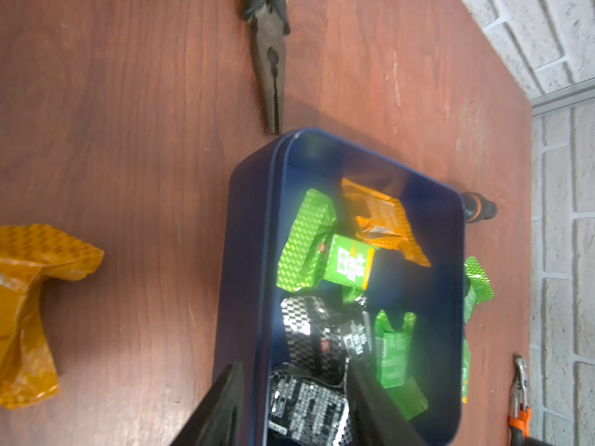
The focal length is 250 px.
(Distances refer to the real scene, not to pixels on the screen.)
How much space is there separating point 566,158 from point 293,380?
2.521 feet

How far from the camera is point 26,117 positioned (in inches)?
4.22

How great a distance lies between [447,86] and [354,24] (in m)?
0.19

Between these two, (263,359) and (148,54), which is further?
(148,54)

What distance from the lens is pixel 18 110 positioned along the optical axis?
0.11 metres

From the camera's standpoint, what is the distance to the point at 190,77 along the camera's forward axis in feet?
0.48

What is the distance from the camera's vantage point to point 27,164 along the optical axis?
10.7 centimetres

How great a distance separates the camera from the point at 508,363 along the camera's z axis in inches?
17.28

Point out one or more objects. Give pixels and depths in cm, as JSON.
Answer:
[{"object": "black packet", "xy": [313, 336], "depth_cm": 16.7}]

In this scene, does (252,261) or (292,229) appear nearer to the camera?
(252,261)

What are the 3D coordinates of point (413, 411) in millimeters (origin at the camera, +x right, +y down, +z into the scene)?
(95, 146, 203)

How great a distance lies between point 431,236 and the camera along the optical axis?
0.745ft

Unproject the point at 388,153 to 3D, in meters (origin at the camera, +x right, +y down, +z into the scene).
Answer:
(0.092, -0.065, 0.255)

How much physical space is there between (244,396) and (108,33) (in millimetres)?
176

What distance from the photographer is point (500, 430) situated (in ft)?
1.34

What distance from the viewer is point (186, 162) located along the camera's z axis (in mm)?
142

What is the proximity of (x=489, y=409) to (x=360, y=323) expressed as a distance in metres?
0.39

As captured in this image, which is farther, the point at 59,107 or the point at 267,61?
the point at 267,61
